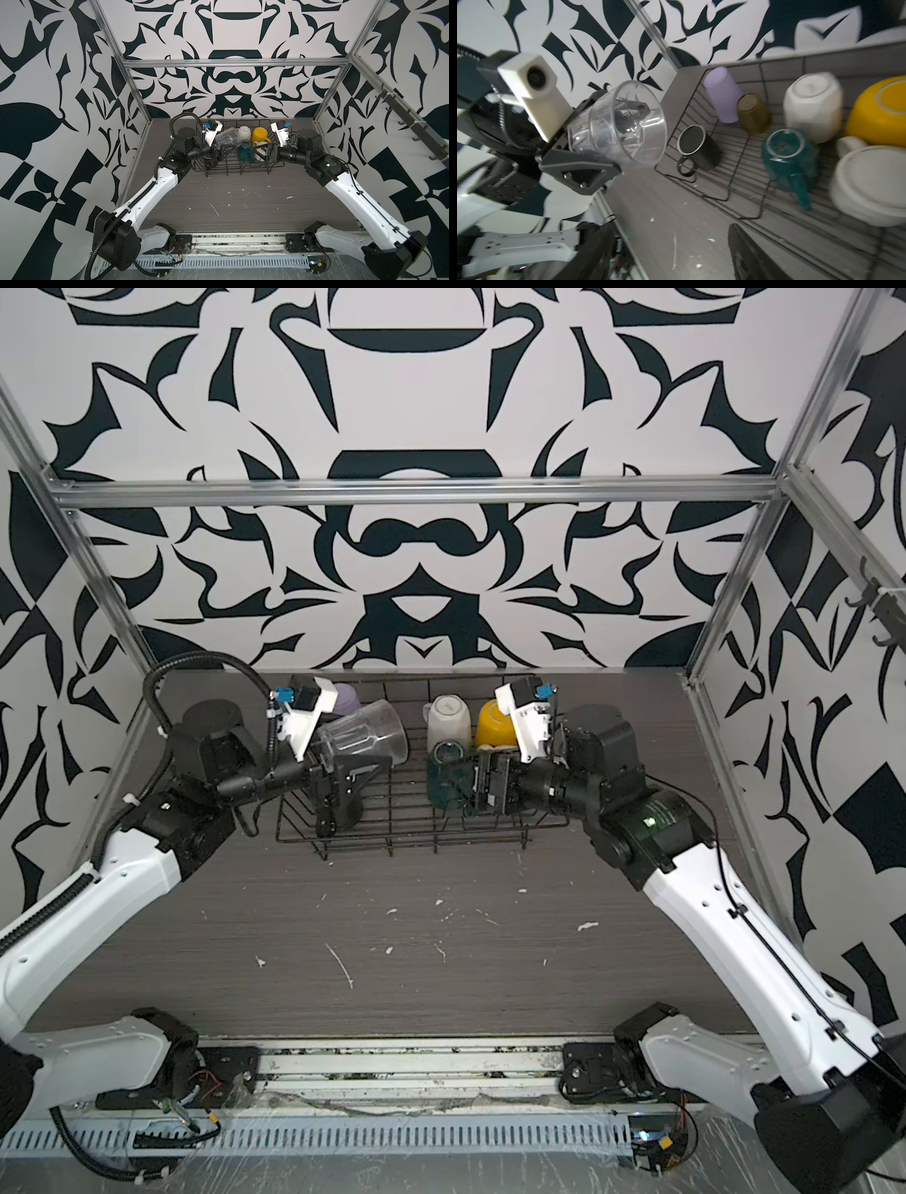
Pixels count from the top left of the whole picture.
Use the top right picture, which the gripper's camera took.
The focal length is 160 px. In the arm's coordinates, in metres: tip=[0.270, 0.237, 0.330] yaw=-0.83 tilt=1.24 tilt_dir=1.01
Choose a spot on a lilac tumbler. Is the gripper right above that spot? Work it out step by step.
Lilac tumbler: at (722, 95)
Where the gripper would land: (773, 260)
Gap right in the image ≈ 0.025 m (measured in the arm's xy plane; from this camera angle, the point appears left of the landing spot)
Gap up in the image ≈ 0.310 m
Image right, in the arm's axes = (cos(yaw), sin(yaw)) = (cos(-0.83), sin(-0.83)) = (0.675, -0.738)
Image up, in the arm's axes = (-sin(yaw), cos(yaw)) = (0.738, 0.675)
Move = gap right × image right + gap up × image up = 0.025 × (0.675, -0.738) + 0.310 × (0.738, 0.675) = (0.246, 0.191) m
New position = tip + move = (0.270, 0.237) + (0.246, 0.191) = (0.516, 0.428) m
Length of the move = √(0.246² + 0.191²) = 0.311 m
Lined up (within 0.02 m)? 0.311 ≥ 0.02, so no
